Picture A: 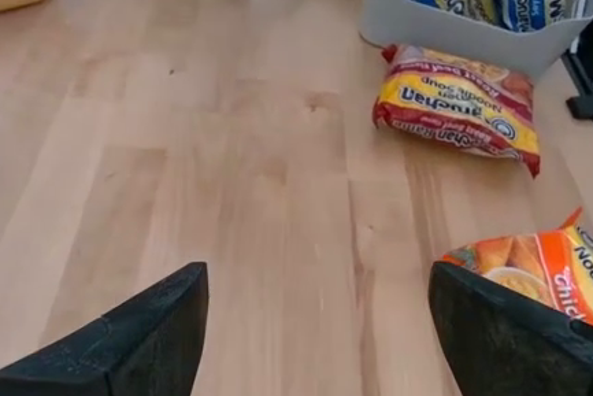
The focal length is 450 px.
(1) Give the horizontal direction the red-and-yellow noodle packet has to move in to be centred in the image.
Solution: left
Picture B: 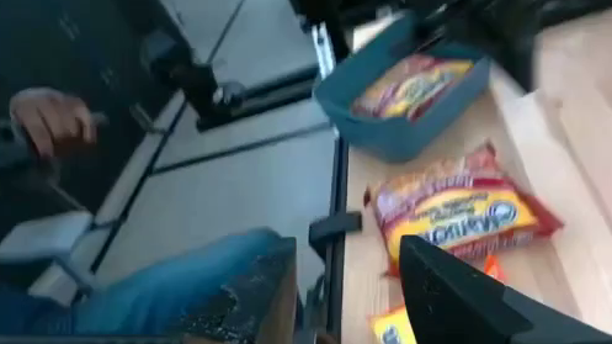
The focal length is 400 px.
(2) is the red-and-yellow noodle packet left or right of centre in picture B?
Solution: right
